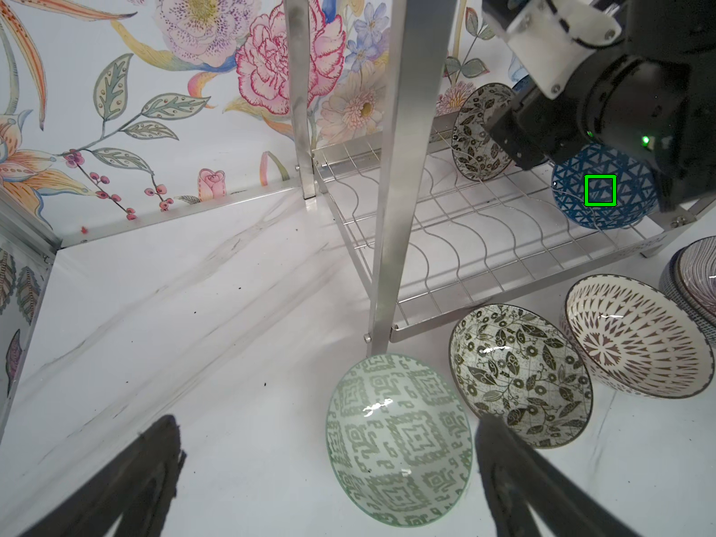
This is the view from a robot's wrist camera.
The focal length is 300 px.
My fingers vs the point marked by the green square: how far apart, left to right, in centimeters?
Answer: Right by 33.1 cm
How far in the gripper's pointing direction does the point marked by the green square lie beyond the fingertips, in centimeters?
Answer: 29.3 cm
